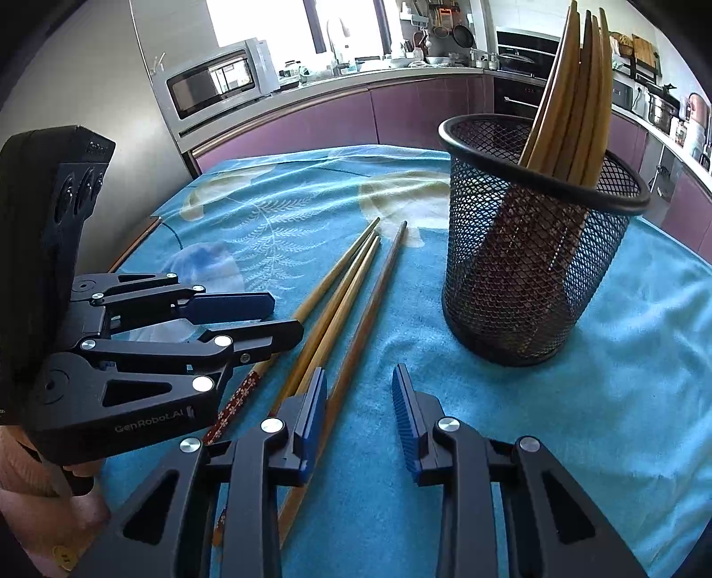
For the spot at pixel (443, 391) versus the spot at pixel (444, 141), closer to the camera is the spot at pixel (444, 141).
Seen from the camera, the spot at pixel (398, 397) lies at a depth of 108 mm.
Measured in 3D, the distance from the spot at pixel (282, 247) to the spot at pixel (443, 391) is 163 mm.
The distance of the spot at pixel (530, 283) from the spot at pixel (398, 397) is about 69 mm.
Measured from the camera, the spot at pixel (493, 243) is 86 mm away.
